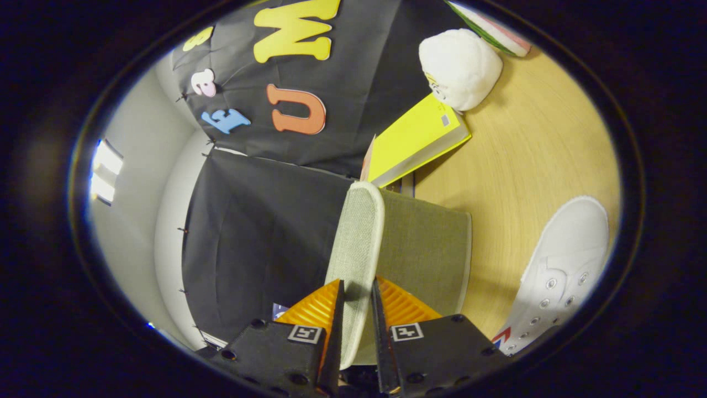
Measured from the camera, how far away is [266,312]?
2.821 ft

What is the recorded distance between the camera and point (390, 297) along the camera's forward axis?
0.316ft

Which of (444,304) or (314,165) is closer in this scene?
(444,304)

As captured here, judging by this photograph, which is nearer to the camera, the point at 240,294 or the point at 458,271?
the point at 458,271

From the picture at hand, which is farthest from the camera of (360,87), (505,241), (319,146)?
(319,146)

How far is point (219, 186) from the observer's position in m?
0.926

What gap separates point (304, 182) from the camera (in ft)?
3.257

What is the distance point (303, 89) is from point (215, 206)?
39.26 inches

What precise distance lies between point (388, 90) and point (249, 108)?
66.2cm

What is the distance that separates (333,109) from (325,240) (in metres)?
0.785

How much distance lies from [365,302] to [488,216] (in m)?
0.196

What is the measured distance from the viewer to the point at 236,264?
88.2cm

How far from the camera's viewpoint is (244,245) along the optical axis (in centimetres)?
92.5

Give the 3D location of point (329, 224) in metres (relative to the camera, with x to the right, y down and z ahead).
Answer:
(-0.167, 0.140, 1.001)

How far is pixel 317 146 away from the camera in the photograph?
829 mm

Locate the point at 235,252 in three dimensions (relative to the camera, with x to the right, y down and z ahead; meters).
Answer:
(-0.796, 0.362, 0.897)

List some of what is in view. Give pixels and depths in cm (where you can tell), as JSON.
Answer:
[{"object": "white shoe", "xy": [558, 276]}, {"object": "bench", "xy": [530, 155]}, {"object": "box", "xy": [425, 249], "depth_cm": 16.9}]

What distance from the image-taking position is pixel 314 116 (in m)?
0.654
